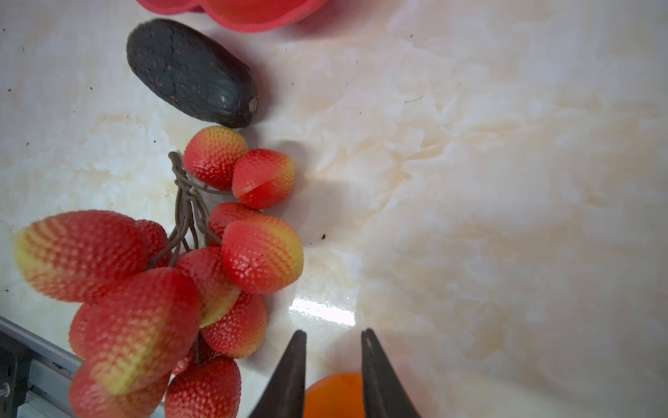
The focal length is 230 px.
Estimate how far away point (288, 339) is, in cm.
15.8
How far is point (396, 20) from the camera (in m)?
0.15
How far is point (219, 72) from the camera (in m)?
0.13
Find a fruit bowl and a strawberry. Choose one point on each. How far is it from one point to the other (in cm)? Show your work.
Fruit bowl: at (240, 15), depth ≈ 13.2 cm
Strawberry: at (214, 150), depth ≈ 14.2 cm
Offset in the image plane ≈ 7.2 cm
Depth offset = 14.2 − 13.2 = 1.0 cm
Straight-line distance = √(offset in the image plane² + depth offset²) = √(7.2² + 1.0²) = 7.3 cm
